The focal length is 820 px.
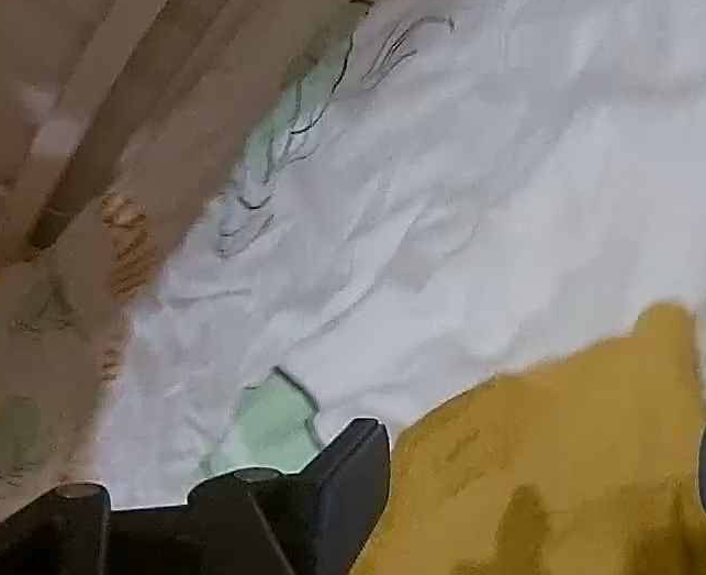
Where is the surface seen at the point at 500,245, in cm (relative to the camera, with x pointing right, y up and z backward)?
(5.4, 1.5, -29.7)

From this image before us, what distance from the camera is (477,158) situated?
1.175 feet

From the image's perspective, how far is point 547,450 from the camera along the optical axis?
21.4 cm

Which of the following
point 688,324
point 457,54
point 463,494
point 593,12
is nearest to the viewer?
point 688,324

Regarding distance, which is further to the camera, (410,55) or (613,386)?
(410,55)

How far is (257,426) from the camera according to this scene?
401 mm

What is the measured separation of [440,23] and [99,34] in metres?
0.736

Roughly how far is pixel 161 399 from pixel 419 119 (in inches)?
13.54

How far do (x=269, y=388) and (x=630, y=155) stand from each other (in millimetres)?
220

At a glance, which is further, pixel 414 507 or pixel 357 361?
pixel 357 361

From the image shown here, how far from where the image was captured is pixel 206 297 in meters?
0.705

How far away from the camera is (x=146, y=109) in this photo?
3.901 ft

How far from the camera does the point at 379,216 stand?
42.2cm

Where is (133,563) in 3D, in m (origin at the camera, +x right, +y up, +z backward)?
(-0.027, -0.031, -0.090)

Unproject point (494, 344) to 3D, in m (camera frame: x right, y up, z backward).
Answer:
(0.048, -0.020, -0.278)

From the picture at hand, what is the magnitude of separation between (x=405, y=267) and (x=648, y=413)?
0.574 ft

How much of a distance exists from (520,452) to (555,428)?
0.014m

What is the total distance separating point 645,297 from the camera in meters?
0.221

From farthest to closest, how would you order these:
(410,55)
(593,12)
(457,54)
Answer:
(410,55), (457,54), (593,12)

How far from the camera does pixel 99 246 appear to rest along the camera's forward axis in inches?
45.06

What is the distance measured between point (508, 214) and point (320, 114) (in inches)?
13.53

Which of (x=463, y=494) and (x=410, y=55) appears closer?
(x=463, y=494)

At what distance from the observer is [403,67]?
512 mm
